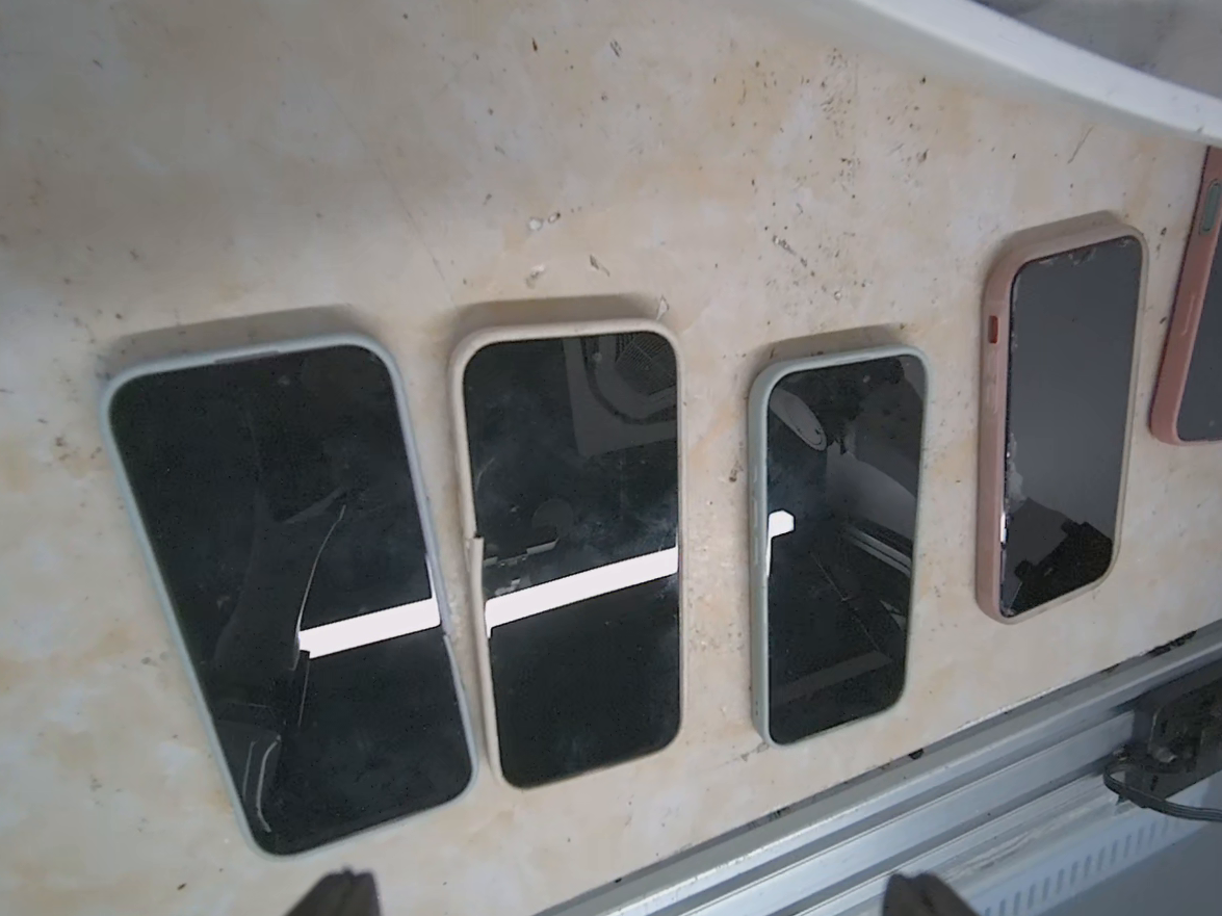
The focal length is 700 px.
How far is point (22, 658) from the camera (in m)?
0.187
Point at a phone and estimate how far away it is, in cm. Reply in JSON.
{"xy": [1060, 320], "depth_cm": 27.7}
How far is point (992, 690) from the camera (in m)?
0.336
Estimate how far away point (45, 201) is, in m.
0.164
